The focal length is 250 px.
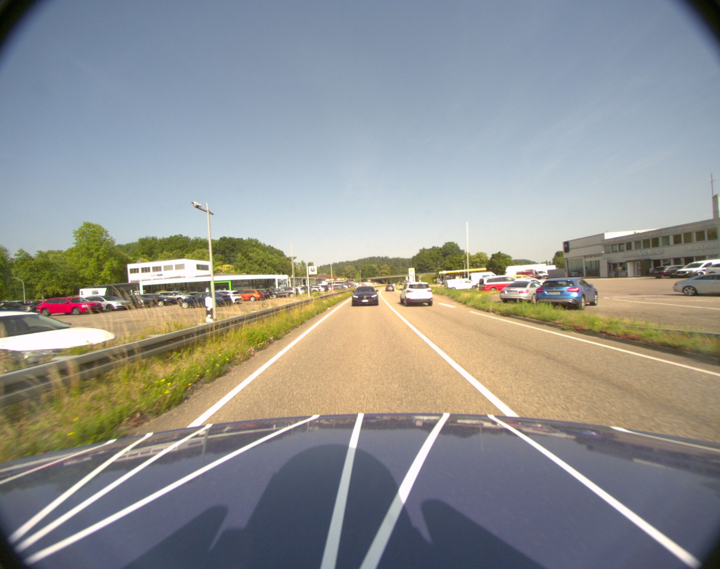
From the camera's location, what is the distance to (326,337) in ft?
26.8

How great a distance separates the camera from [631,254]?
3906 cm

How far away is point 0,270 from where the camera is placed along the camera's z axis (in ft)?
182

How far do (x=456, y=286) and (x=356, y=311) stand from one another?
2903 cm

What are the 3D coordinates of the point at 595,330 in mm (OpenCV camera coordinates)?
(6376, 1166, 6895)

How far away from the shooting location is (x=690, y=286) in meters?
15.8

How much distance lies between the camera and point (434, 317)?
40.0 feet

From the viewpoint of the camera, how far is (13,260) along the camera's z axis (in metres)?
57.2

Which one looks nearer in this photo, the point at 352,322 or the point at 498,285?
the point at 352,322

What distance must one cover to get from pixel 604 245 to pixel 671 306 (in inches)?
1664

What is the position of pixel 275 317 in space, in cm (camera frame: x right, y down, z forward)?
(-321, 112, 950)

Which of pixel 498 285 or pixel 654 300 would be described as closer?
pixel 654 300

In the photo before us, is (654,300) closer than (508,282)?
Yes

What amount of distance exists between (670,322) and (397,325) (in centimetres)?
938

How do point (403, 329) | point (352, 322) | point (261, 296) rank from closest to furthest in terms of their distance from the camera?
point (403, 329) → point (352, 322) → point (261, 296)

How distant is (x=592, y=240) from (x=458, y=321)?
60.2 m

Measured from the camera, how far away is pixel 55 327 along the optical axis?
5841 mm

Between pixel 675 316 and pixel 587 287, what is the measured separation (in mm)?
3418

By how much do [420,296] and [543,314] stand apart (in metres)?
6.25

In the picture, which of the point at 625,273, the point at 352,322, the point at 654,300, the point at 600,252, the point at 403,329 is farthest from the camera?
the point at 600,252

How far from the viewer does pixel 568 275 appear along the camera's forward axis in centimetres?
5881

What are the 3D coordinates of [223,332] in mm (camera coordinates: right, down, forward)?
(-3275, 1070, 6016)

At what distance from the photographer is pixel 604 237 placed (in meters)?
48.9
